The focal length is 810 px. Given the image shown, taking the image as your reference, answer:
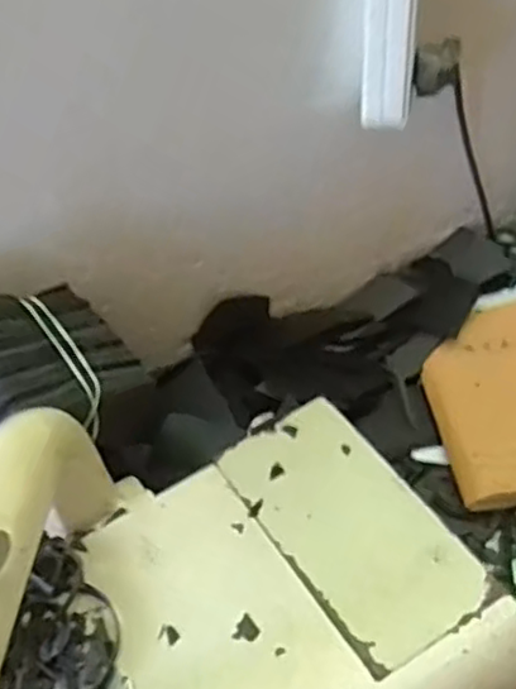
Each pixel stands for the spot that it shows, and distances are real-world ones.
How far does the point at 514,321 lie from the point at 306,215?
0.217 m

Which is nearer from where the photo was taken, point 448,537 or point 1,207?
point 448,537

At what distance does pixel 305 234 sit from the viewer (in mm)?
732

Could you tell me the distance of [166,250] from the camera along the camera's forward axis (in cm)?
65.8

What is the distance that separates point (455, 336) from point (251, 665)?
1.315ft

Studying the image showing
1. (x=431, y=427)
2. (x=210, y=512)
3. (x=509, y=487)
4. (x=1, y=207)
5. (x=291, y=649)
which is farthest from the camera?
(x=431, y=427)

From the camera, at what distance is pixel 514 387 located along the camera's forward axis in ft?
2.295

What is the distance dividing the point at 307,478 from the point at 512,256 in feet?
1.328

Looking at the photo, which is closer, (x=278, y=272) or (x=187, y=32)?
(x=187, y=32)

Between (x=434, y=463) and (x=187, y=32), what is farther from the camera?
(x=434, y=463)

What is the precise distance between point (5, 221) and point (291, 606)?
32.8cm

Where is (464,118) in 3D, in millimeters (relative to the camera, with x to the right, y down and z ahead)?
(180, -195, 731)

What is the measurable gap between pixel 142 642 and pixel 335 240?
42.8 cm

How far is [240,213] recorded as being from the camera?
67.7 centimetres

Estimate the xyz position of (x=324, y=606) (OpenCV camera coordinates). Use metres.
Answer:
(0.038, 0.149, 0.451)

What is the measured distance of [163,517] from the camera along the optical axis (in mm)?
505

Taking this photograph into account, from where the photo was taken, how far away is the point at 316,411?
550 mm

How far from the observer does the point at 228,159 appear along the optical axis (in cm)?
63.7

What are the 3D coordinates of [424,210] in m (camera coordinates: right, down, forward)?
(0.158, -0.126, 0.791)

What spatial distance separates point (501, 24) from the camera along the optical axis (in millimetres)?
685

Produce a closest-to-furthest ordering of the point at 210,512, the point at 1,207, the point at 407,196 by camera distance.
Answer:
the point at 210,512
the point at 1,207
the point at 407,196

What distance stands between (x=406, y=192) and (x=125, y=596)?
1.513 ft

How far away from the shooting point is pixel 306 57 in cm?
61.1
